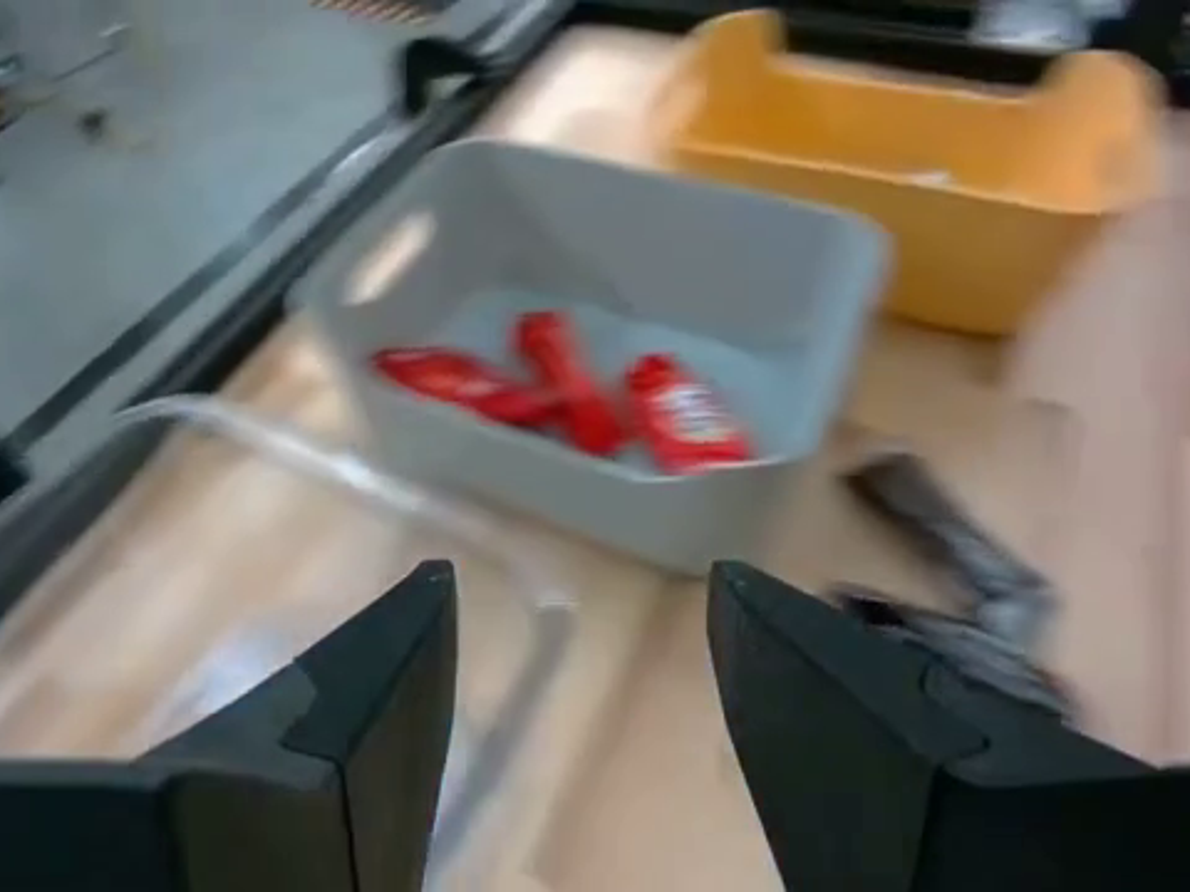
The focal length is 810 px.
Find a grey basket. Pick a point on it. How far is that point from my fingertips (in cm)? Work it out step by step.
Where the fingertips would meet: at (587, 593), depth ≈ 11.0 cm
Grey basket: at (730, 276), depth ≈ 34.9 cm
Ahead = object depth − fingertip depth = 34.9 − 11.0 = 23.9 cm
Right of the fingertips ≈ 8.4 cm
Down from the fingertips ≈ -9.6 cm
Straight-line distance = √(ahead² + right² + down²) = √(23.9² + 8.4² + (-9.6)²) = 27.1 cm
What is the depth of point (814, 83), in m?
0.437
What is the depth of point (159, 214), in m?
2.039
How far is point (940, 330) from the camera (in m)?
0.377
